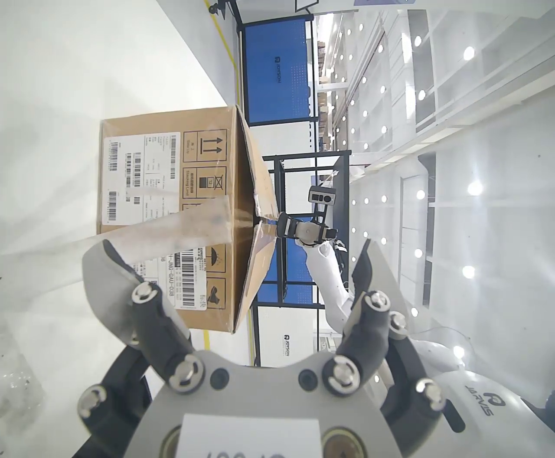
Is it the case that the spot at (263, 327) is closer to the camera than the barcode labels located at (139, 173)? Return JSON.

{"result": false}

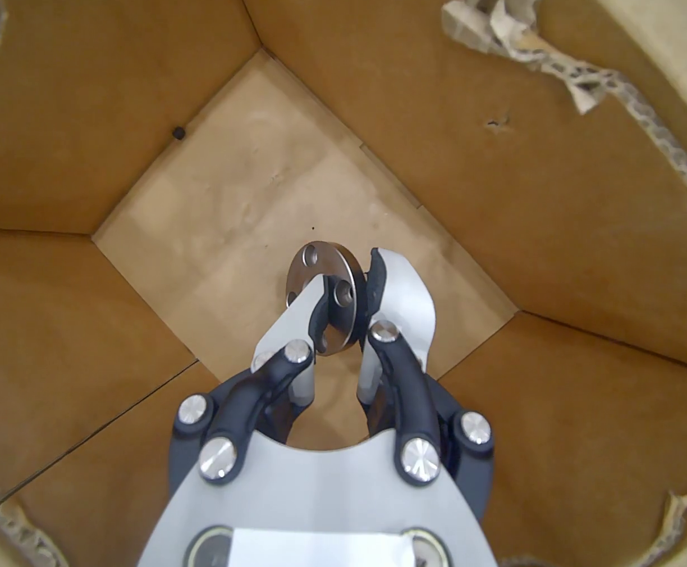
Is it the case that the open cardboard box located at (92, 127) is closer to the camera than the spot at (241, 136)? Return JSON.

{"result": true}

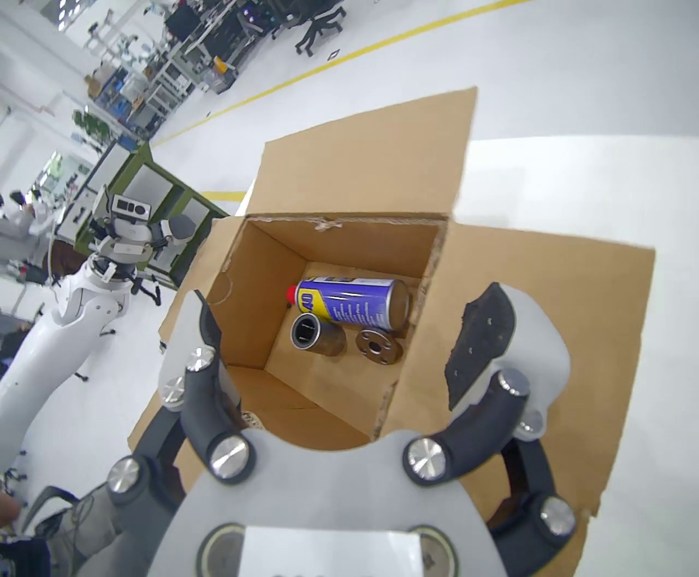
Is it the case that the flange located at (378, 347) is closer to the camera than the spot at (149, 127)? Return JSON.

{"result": true}

